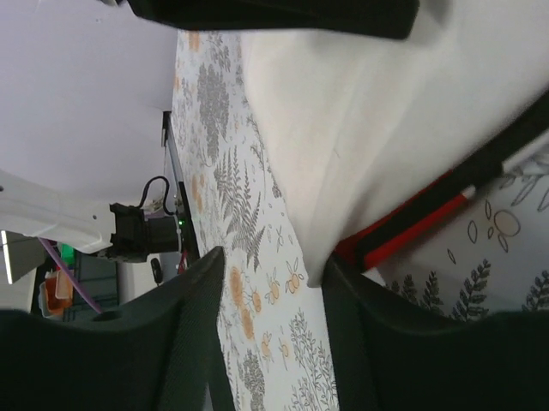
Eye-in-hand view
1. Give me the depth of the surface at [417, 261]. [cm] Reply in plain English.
The camera is 12.8 centimeters from the surface at [417, 261].
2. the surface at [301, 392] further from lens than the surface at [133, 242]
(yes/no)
no
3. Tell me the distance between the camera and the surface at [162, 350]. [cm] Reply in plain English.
About 6.7 centimeters.
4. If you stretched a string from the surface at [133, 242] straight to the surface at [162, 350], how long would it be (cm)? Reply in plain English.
I'd say 48.2 centimeters.
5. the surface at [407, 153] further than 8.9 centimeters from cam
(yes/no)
yes
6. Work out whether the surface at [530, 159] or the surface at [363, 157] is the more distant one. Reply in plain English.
The surface at [363, 157] is further.
